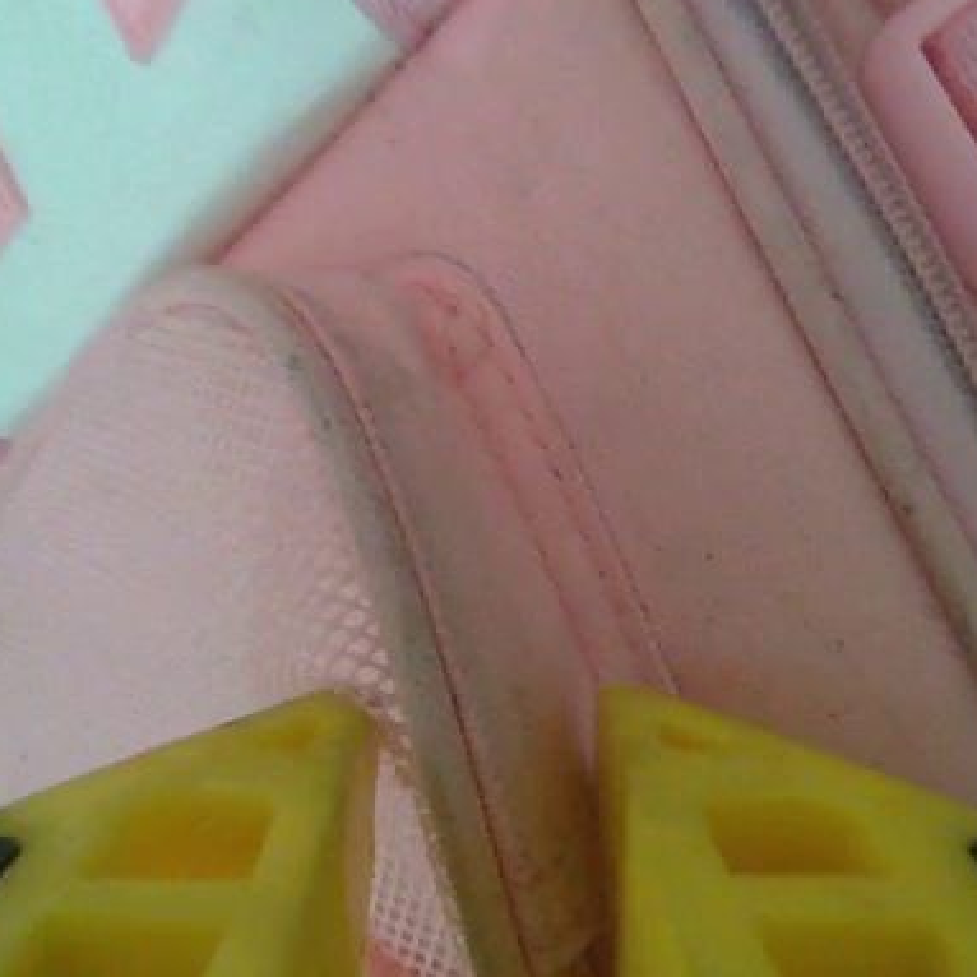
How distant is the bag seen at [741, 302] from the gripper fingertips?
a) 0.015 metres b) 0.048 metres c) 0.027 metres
b
